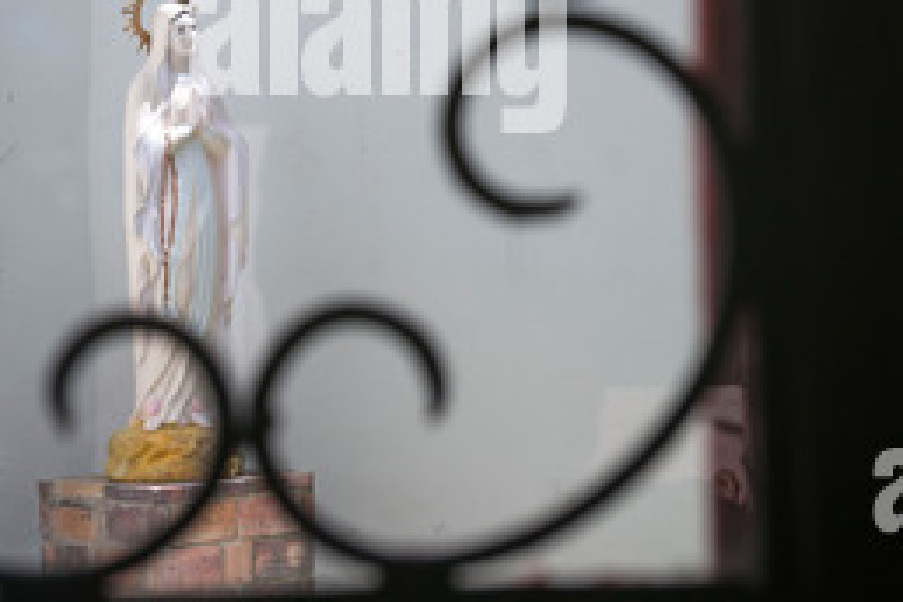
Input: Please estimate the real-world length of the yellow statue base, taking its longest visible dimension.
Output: 0.20 meters
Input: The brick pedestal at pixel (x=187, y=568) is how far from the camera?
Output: 4.94 meters
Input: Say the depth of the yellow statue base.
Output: 4.91 meters
